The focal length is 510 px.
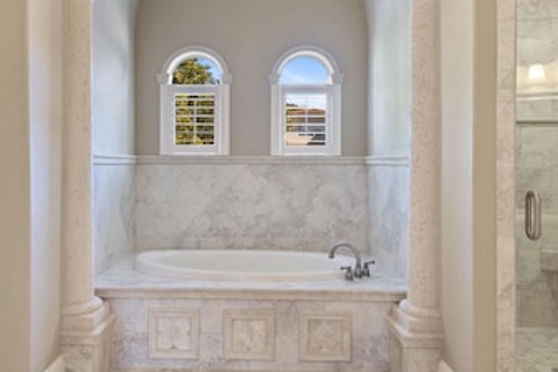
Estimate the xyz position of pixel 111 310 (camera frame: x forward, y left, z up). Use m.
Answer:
(3.12, 1.04, -0.76)

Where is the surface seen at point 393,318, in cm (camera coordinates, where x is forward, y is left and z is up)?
(315, -66, -78)

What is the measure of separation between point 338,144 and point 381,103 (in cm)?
69

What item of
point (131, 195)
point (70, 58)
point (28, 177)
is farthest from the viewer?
point (131, 195)

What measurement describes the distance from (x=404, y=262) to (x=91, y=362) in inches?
83.6

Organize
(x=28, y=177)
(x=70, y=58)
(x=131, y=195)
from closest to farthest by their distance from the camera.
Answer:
(x=28, y=177), (x=70, y=58), (x=131, y=195)

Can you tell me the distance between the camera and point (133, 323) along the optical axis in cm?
314

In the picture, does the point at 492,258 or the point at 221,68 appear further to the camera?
the point at 221,68

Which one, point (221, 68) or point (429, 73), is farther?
point (221, 68)

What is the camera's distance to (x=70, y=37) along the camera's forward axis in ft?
8.93

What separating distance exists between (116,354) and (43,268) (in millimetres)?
911

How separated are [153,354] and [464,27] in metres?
2.53

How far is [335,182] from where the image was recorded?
4.73 meters

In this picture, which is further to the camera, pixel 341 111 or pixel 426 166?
pixel 341 111

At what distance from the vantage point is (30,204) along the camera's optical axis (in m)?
2.29

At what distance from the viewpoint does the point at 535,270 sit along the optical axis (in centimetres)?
326

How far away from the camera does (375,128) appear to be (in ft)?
14.9

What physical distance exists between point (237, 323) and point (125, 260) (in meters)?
1.43

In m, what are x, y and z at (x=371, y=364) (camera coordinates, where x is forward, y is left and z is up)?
(3.20, -0.54, -1.07)

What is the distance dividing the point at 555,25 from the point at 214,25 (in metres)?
2.75

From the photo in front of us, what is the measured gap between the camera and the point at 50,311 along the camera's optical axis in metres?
2.59

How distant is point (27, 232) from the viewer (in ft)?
7.50

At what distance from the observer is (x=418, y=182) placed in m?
2.89
